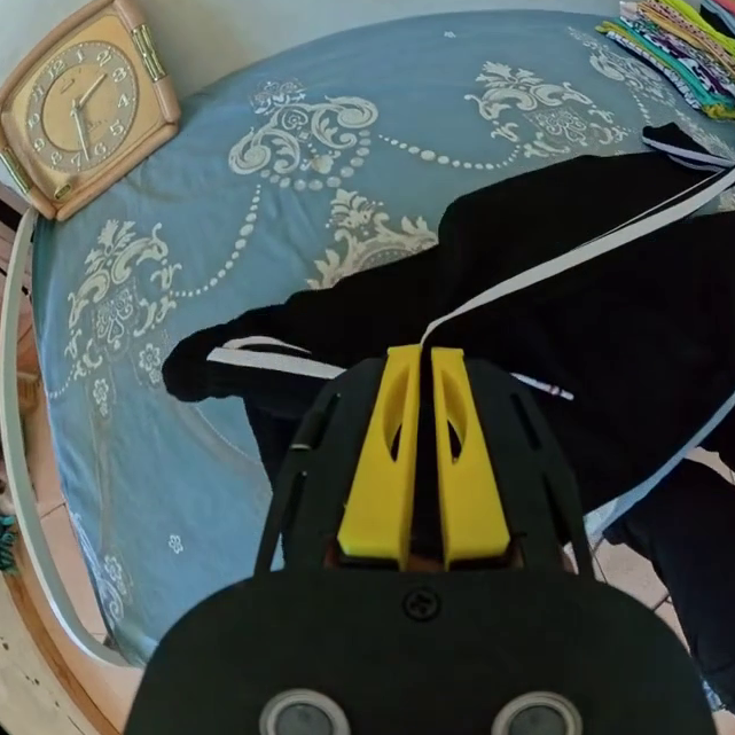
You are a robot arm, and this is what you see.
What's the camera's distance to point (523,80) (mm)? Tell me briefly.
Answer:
Maybe 391 mm.
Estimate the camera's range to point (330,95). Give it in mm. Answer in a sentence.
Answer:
Its depth is about 431 mm.
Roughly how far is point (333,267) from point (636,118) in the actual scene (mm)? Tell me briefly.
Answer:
About 634 mm, straight-line.
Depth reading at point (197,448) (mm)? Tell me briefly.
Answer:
Maybe 352 mm.
